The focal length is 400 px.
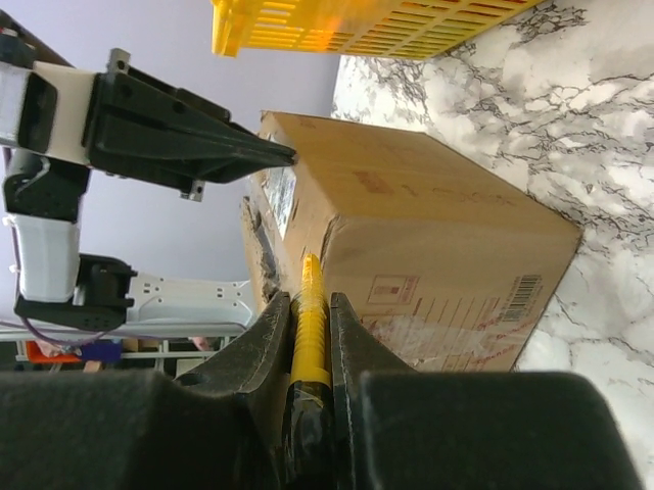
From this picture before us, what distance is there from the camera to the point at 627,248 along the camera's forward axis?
24.5 centimetres

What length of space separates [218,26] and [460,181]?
0.773 ft

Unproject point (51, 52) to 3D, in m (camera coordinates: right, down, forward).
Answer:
(-0.199, -0.140, 0.284)

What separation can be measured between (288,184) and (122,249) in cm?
68.6

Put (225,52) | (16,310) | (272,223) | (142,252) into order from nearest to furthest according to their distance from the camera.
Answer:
1. (272,223)
2. (225,52)
3. (16,310)
4. (142,252)

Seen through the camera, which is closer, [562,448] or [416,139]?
[562,448]

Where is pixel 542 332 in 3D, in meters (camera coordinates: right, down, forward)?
(0.162, 0.065, 0.303)

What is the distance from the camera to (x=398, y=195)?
0.254 m

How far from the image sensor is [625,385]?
0.243 metres

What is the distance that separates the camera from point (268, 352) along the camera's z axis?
0.293ft

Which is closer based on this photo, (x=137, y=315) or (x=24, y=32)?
(x=24, y=32)

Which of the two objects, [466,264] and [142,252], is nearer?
[466,264]

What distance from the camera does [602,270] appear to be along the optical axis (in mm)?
260

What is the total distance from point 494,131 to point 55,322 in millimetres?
560

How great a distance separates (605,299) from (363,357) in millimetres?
243

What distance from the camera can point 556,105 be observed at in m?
0.299

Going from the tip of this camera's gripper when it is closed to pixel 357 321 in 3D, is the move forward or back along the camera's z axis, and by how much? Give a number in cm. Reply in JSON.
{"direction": "back", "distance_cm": 3.8}

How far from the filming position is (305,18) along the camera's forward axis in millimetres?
335

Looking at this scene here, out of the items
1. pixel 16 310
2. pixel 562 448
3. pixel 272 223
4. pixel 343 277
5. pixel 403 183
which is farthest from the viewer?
pixel 16 310

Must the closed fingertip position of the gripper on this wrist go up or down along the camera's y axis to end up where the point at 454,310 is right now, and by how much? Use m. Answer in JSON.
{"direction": "down", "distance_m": 0.024}

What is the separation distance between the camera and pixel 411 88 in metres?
0.507

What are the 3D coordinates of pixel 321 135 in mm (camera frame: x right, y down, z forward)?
(-7, -95, 342)

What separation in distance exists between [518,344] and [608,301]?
0.077 m

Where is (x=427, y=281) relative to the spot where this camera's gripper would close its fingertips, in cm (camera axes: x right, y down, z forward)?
(6.7, 0.2, 10.2)

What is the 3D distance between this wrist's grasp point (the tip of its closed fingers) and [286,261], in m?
0.147

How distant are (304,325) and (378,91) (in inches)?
21.66

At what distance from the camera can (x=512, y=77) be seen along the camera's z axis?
34.3 centimetres
